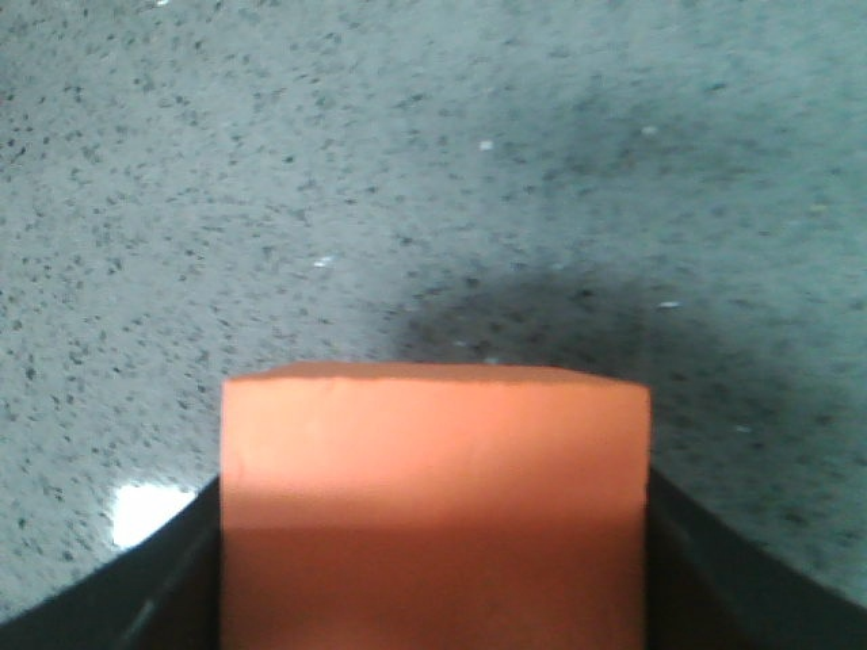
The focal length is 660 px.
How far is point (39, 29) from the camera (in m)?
0.214
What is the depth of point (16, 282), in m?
0.202
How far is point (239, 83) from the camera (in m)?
0.206
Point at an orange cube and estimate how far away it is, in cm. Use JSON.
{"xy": [435, 500], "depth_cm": 8.2}
